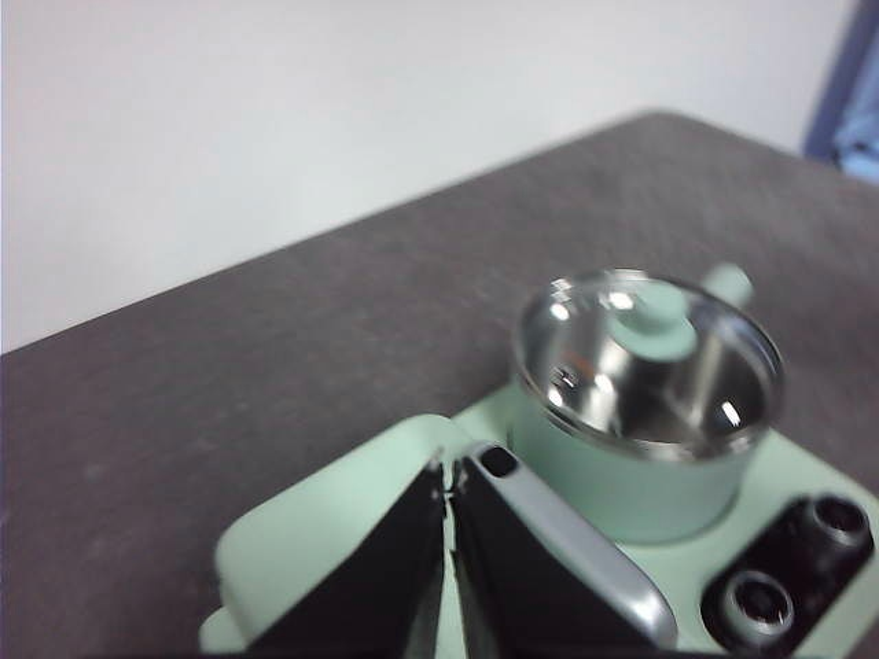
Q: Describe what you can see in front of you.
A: My dark gripper fingers are near a pale green toy-like cooking set with a shiny-lidded pot and two black knobs, on a dark table against a white wall.
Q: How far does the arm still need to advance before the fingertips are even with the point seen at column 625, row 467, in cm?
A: 17.5 centimeters
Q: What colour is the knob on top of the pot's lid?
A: Pale mint green
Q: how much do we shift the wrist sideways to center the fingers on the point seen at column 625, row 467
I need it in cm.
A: Right: 9.5 centimeters
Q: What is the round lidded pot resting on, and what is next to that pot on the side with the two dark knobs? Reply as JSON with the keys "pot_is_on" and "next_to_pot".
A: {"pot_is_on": "flat base", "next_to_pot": "black panel with two round knobs"}
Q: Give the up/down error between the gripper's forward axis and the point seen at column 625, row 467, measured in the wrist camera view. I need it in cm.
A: Down: 11.6 centimeters
